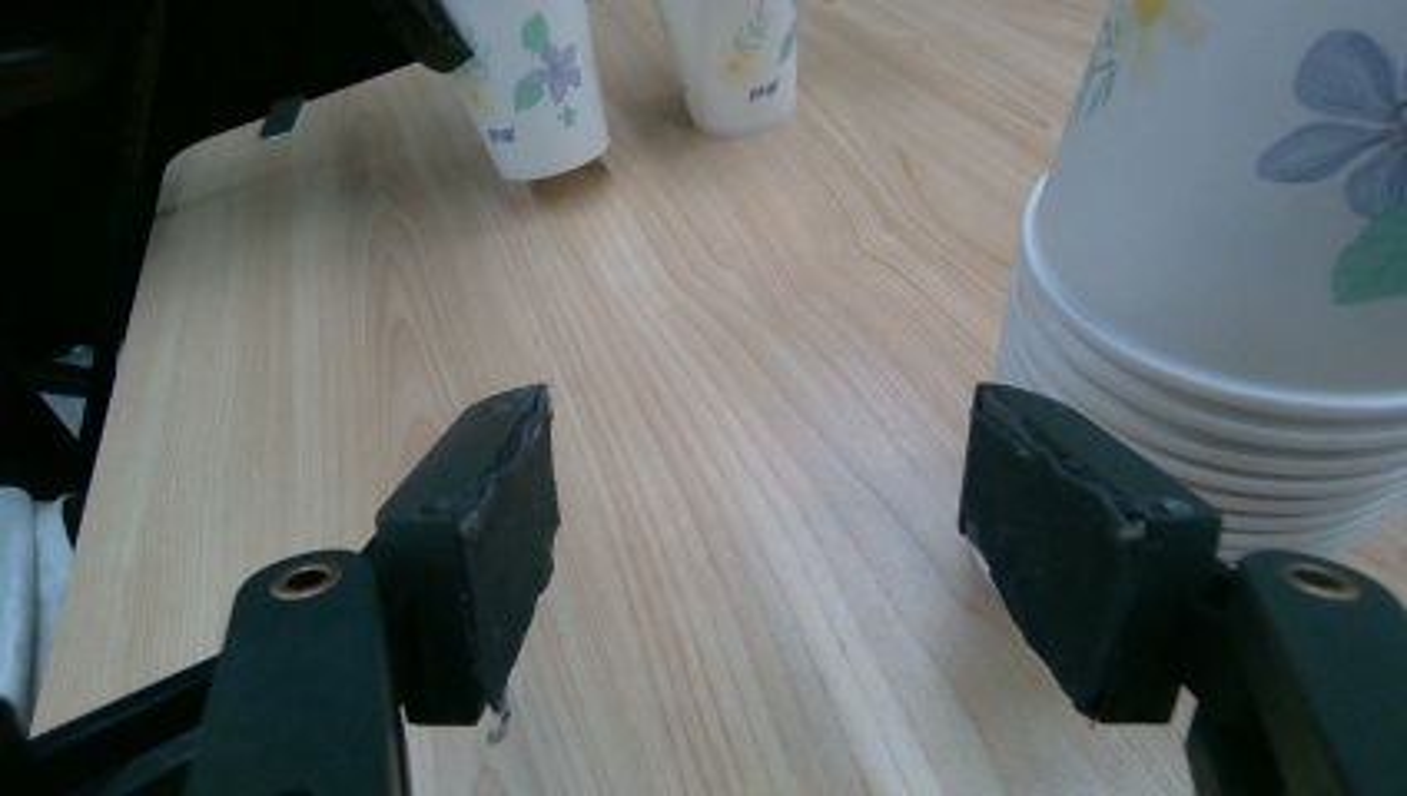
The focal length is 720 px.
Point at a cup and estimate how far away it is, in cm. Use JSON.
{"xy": [529, 84], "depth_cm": 28.3}
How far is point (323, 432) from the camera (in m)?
0.265
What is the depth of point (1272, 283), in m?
0.090
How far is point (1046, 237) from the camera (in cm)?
11.8
